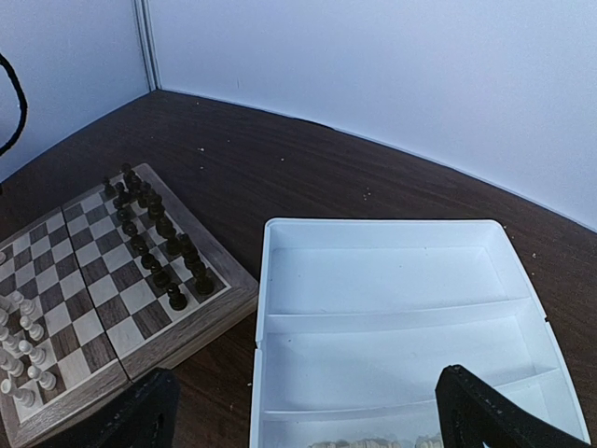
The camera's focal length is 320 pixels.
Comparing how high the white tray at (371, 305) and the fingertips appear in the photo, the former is higher.
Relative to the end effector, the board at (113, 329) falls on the left.
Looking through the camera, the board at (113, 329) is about 9.2 inches away.
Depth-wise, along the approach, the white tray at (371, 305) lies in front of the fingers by 6.8 inches.
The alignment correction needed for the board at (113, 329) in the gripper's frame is 6.7 inches left and 3.7 inches down.
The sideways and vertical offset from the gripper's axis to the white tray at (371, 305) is 2.5 inches right and 4.1 inches down.
